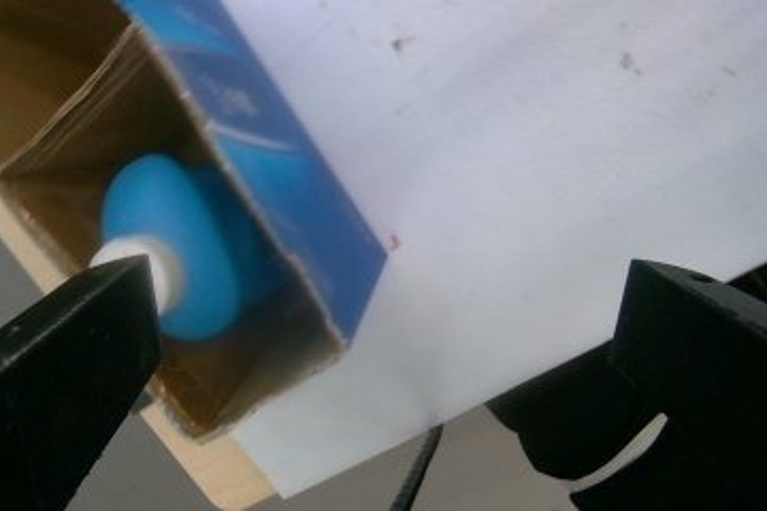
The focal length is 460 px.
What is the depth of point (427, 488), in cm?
109.2
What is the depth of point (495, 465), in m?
1.047
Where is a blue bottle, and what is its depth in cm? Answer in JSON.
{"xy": [173, 218], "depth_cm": 18.4}
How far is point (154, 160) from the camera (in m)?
0.199
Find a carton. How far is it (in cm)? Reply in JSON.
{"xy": [186, 94], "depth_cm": 17.9}
